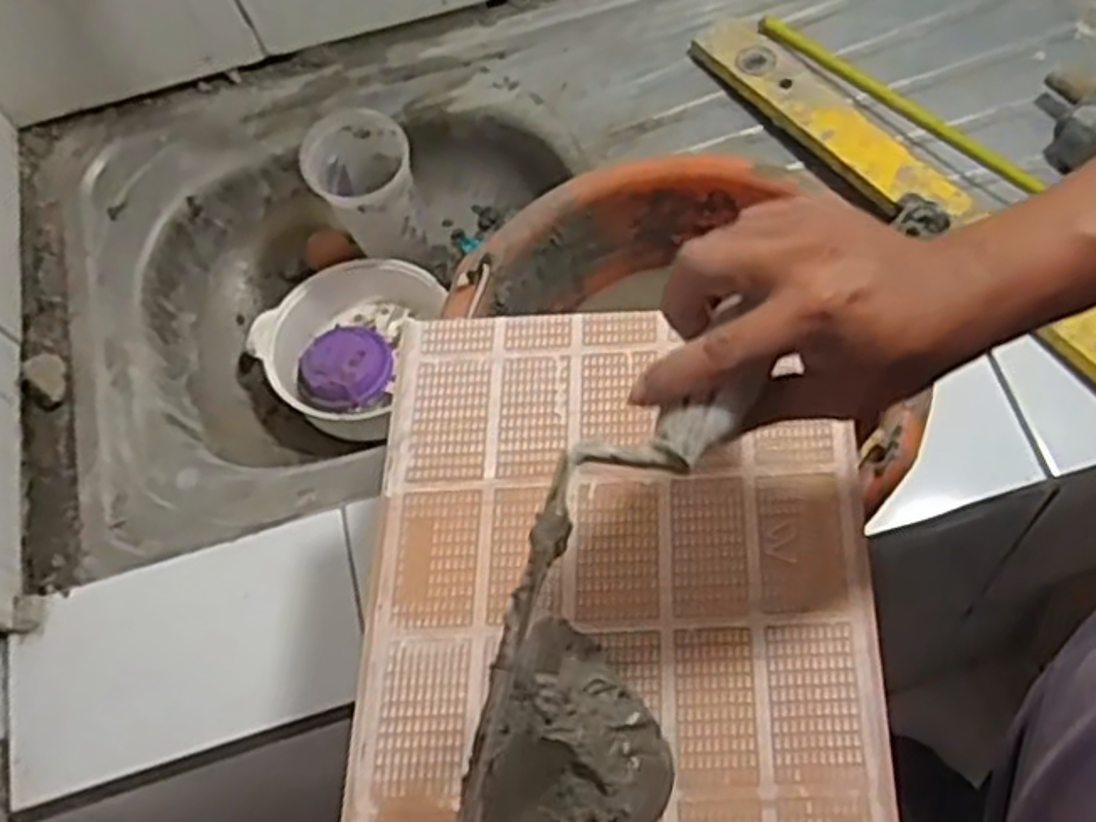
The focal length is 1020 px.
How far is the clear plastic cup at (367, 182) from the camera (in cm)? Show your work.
Edges: (369, 108), (369, 258)
True size: about 13.3 cm
Size in pixels = 258 - 108 = 150 px
Depth = focal length * true size / size in pixels = 1020 * 13.3 / 150 = 90.4 cm
